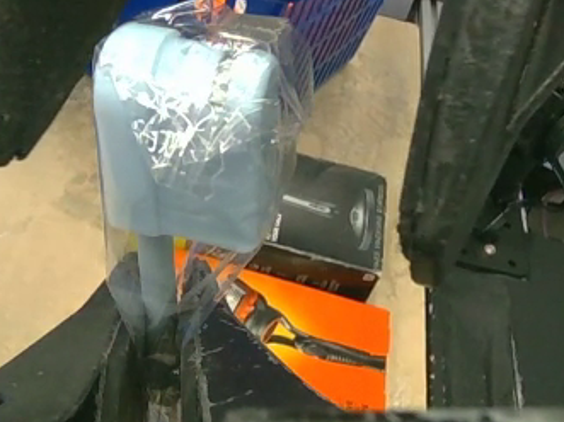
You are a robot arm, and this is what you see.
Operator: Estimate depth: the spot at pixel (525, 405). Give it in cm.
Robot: 48.8
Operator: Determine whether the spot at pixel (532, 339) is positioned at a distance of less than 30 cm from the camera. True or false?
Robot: false
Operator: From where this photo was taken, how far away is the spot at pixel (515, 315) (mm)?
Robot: 535
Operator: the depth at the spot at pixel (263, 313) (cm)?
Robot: 46.5
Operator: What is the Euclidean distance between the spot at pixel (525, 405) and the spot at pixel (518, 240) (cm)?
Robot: 14.7
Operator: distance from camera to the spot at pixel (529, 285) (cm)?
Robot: 55.8
